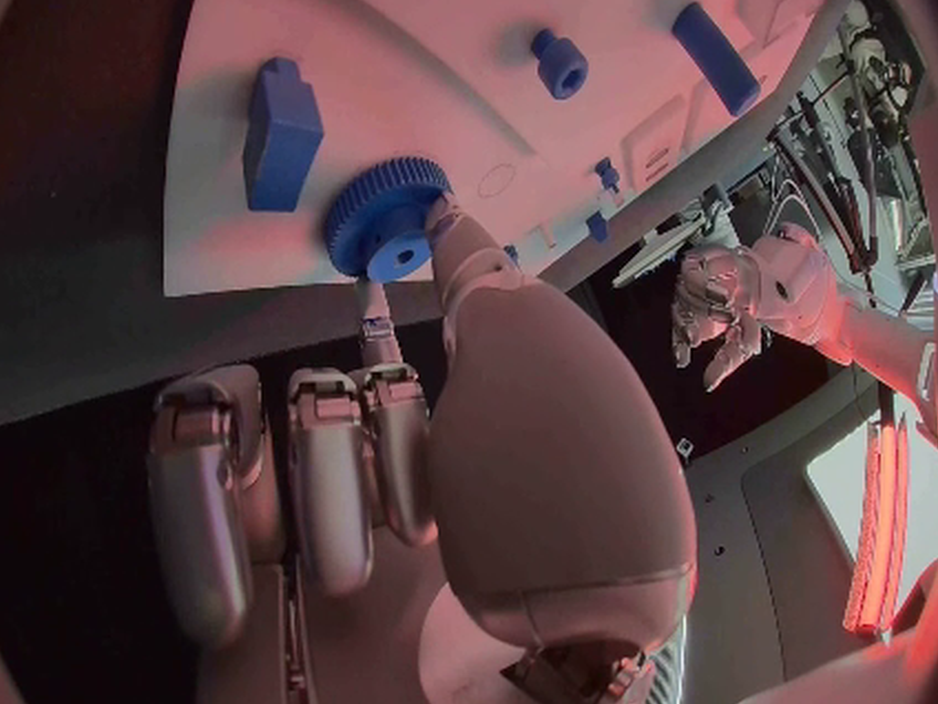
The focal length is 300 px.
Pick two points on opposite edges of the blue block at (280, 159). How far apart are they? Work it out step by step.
Real span ≈ 3.1 cm
Opposite edges: (273, 212), (294, 63)
Span in the image = √((294 - 273)² + (212 - 63)²) = 150 px
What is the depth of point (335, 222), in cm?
10.7
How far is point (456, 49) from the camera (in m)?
0.063
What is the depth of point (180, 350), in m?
0.133
